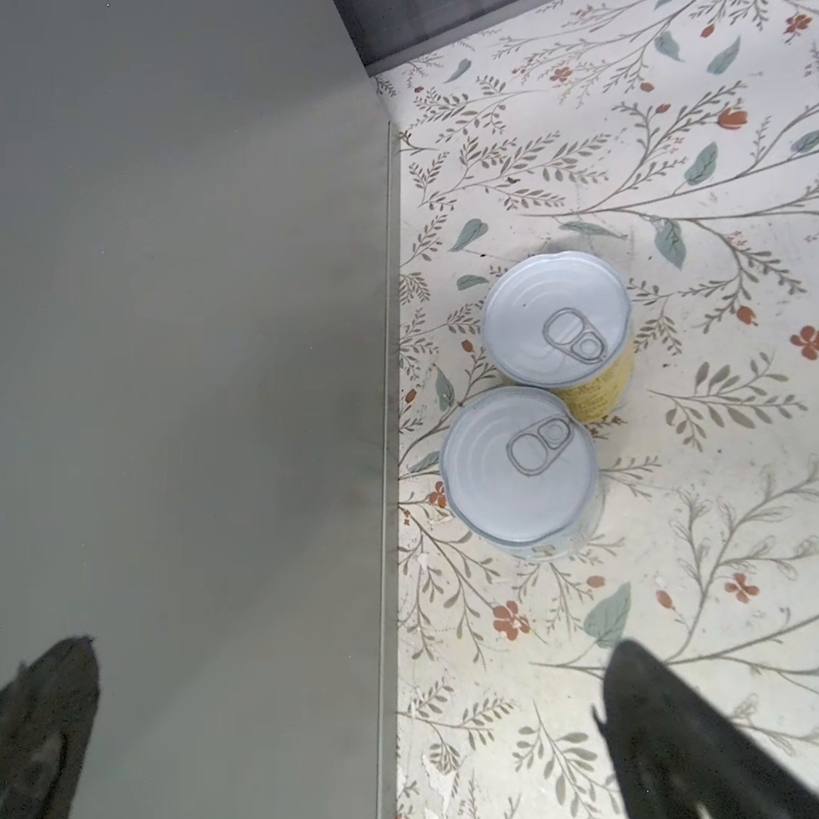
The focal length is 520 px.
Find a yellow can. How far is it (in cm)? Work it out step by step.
Pixel: (558, 310)
Edges: (531, 384), (605, 262)
Size in the image = sqrt((605 - 531)**2 + (384 - 262)**2) = 143 px
Actual size ~ 7.2 cm
Distance = focal length * actual size / size in the image = 520 * 7.2 / 143 = 26.2 cm
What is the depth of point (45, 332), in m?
0.138
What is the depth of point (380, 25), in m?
0.518
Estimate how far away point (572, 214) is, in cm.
35.8
